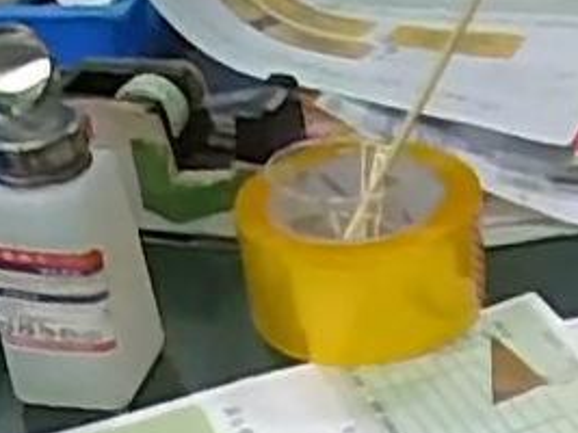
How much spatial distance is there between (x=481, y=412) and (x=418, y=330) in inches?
2.58

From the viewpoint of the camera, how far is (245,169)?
24.30 inches

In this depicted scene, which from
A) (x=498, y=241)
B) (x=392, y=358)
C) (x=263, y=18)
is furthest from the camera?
(x=263, y=18)

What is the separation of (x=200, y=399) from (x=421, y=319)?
0.341 feet

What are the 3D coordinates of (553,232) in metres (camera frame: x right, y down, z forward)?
(0.128, 0.008, 0.619)

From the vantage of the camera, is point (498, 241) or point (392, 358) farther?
point (498, 241)

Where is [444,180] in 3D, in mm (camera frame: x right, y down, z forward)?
(70, -16, 573)

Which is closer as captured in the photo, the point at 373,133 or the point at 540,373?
the point at 540,373

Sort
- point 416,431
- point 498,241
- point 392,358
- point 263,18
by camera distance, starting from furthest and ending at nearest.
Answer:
point 263,18 → point 498,241 → point 392,358 → point 416,431

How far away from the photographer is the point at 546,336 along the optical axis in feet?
1.799

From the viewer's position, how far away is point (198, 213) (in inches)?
25.23

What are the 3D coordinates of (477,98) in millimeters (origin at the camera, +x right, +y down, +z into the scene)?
(102, -64, 695)

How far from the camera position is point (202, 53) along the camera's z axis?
0.703 metres

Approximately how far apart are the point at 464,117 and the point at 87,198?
9.64 inches

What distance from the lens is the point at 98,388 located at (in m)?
0.541

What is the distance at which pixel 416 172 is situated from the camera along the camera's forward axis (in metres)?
0.574

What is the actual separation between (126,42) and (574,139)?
0.248m

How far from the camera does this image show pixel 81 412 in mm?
550

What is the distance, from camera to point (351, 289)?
54.2cm

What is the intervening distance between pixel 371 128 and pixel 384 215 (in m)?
0.090

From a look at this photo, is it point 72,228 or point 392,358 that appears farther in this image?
point 392,358

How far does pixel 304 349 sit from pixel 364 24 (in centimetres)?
30.1

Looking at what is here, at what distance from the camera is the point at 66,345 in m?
0.530
